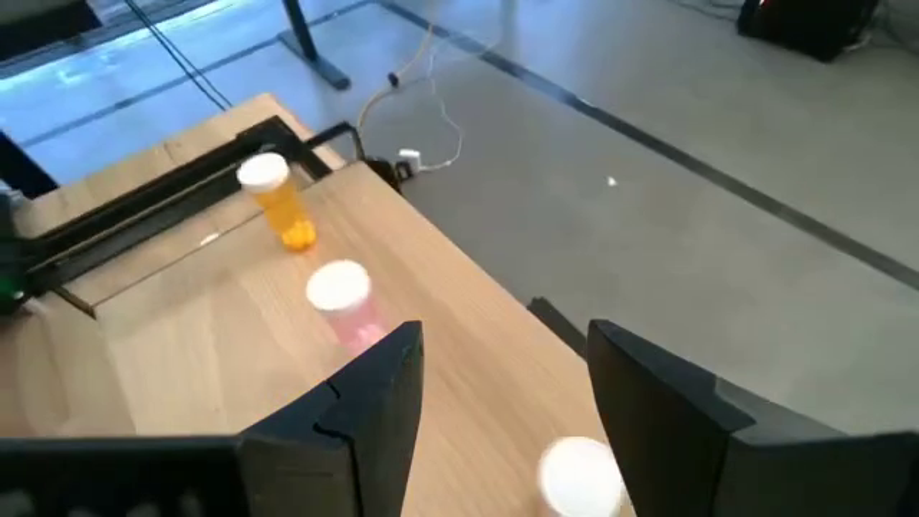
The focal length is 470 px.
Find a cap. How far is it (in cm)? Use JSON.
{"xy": [339, 280], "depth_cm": 20.3}
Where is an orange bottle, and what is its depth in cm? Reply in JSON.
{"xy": [263, 174], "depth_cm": 25.2}
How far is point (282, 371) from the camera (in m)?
0.247
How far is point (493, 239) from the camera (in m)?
1.596
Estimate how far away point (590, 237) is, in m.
1.555
